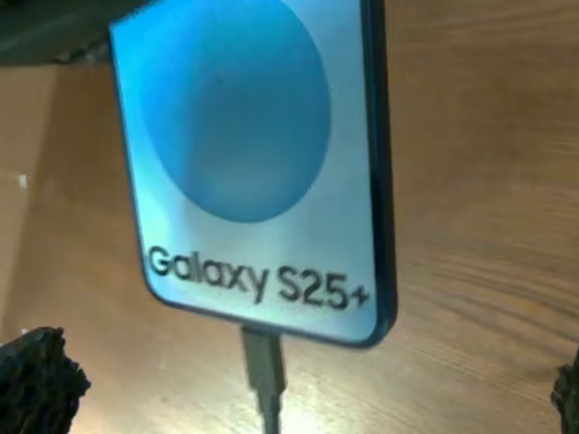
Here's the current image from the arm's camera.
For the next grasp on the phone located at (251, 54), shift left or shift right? left
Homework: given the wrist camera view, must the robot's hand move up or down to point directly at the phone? up
